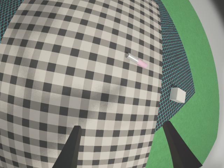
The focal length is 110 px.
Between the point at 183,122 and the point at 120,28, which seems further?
the point at 183,122

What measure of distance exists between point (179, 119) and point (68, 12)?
1.902 m

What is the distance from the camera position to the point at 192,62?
69.26 inches

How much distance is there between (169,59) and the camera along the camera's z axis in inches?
9.69

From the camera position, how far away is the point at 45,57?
0.140 m

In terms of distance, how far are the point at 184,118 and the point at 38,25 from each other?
2098 millimetres

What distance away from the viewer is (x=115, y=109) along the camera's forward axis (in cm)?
17.8

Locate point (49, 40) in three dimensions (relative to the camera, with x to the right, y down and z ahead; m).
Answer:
(-0.100, -0.070, 0.142)

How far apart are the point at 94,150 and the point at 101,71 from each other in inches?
5.35

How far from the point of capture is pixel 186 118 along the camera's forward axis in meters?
1.561

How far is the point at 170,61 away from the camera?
0.246 m

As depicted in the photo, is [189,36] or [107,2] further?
[189,36]

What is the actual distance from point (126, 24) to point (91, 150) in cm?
24.8

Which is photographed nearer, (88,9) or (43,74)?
(43,74)

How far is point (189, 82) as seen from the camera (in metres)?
0.281

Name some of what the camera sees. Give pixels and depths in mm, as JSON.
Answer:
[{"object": "battery", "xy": [136, 60], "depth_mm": 190}, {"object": "block", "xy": [177, 95], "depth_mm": 215}]

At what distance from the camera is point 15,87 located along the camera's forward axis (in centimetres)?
11.8

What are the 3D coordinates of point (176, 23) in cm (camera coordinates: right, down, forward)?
(129.0, -121.3, 165.5)
